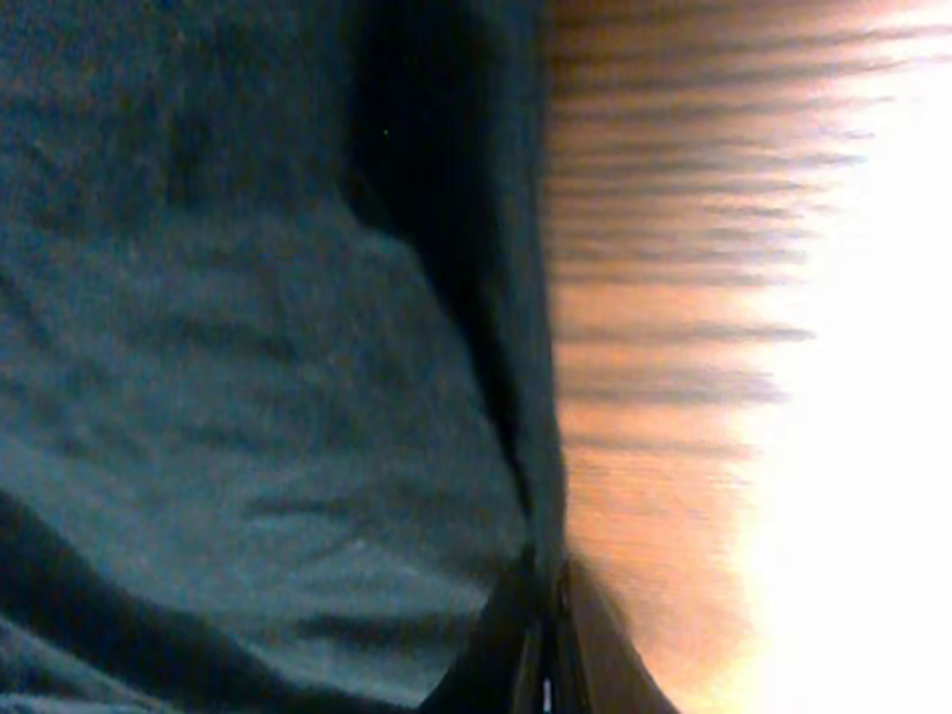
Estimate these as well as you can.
In the wrist camera image, what side-to-side and up-down translation aligns the tool tip with the black cloth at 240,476?
Options: left 2 in and up 0 in | right 2 in and up 0 in
=> left 2 in and up 0 in
does the tool need to go right to center on the grey garment at 197,379
Options: Yes | No
=> No
i need the depth for the black cloth
Options: 8 in | 2 in | 4 in
=> 4 in
